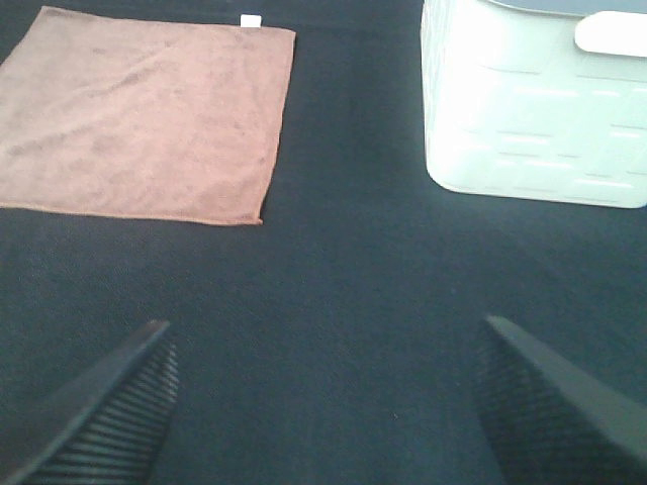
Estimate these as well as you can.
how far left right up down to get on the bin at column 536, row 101 15.8 cm to the right / 2.5 cm up
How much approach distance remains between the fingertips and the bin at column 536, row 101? 26.8 cm
